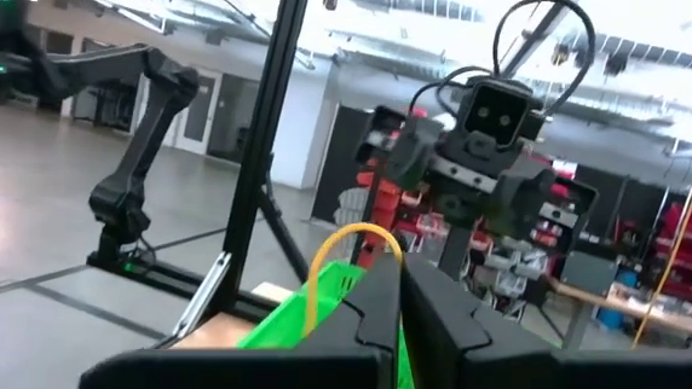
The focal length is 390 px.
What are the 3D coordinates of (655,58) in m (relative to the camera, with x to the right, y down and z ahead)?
(2.890, -1.273, 3.511)

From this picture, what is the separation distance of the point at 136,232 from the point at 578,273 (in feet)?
6.641

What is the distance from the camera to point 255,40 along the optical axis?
15.832 ft

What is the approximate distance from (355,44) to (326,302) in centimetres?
480.7

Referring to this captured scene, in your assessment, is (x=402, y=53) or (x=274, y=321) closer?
(x=274, y=321)

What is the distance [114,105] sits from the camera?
4.967 m

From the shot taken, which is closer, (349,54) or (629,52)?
(629,52)

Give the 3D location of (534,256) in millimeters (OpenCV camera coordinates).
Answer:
(1007, 333, 2030)

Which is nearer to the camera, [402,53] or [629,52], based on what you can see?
[629,52]

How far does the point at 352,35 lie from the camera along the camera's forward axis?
4713mm

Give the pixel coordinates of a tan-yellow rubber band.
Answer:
(339, 250)

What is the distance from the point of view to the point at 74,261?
2471 mm

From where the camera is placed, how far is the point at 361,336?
0.197 feet

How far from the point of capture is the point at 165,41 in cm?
508.1

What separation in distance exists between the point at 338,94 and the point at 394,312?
493.0 centimetres

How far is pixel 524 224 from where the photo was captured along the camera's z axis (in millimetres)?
274

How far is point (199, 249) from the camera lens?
126.73 inches

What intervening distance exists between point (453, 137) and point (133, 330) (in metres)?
2.115
